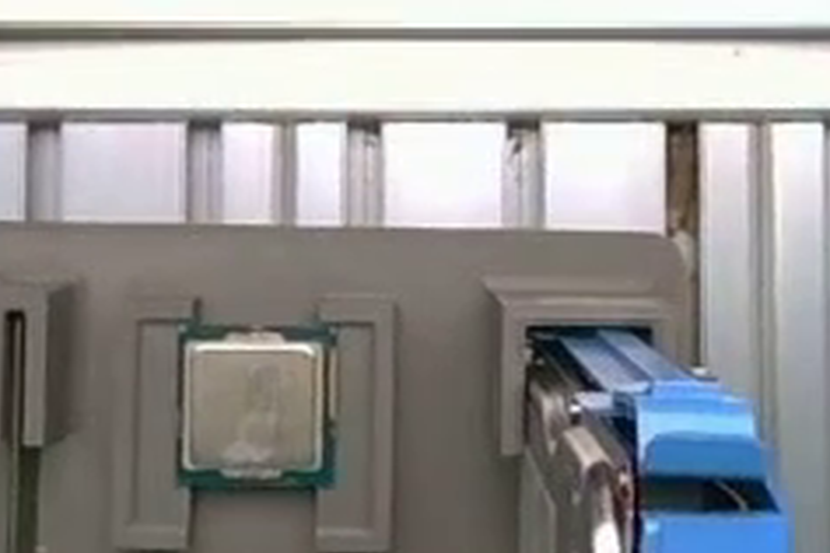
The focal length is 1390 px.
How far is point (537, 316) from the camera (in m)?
0.30
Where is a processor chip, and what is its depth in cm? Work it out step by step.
Pixel: (253, 386)
Endpoints: (255, 330), (255, 488)
Size in pixels = 488 − 330 = 158 px
Physical size ≈ 3.7 cm
Distance from the camera = focal length × physical size / size in pixels = 1390 × 3.7 / 158 = 32.6 cm
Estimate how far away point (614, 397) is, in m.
0.20
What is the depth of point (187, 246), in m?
0.34
